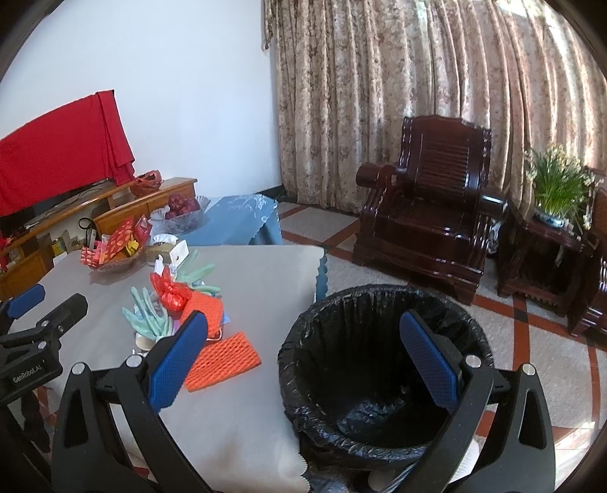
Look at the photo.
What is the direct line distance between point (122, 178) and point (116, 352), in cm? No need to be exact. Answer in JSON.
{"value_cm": 135}
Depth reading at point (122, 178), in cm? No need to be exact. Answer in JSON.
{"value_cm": 114}
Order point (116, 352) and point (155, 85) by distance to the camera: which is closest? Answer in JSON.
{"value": "point (116, 352)"}
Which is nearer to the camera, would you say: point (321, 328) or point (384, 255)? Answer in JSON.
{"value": "point (321, 328)"}
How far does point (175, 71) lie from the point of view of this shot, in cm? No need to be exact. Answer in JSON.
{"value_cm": 137}
